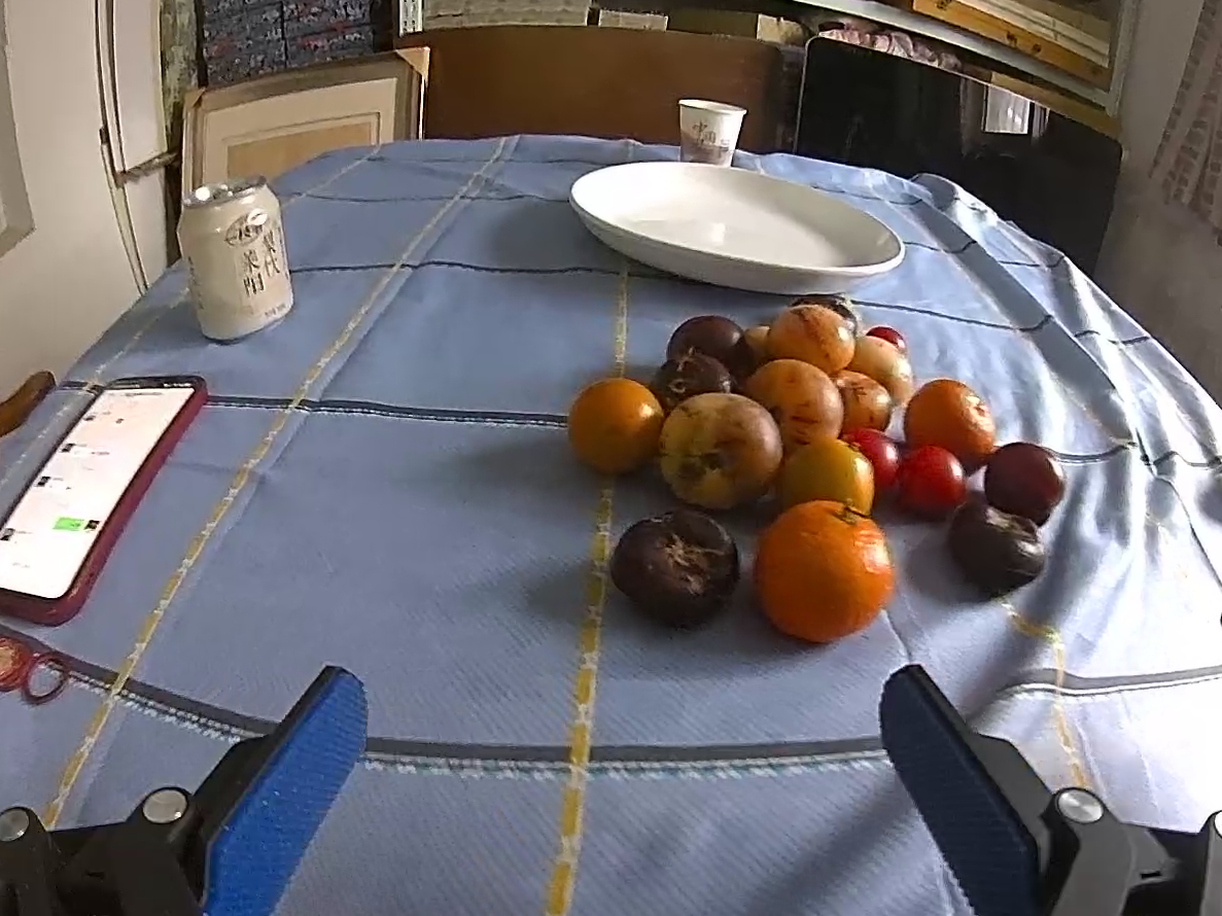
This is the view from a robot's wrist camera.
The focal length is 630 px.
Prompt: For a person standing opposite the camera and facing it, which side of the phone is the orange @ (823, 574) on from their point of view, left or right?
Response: left

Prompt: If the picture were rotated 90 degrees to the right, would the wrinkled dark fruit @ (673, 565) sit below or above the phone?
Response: below

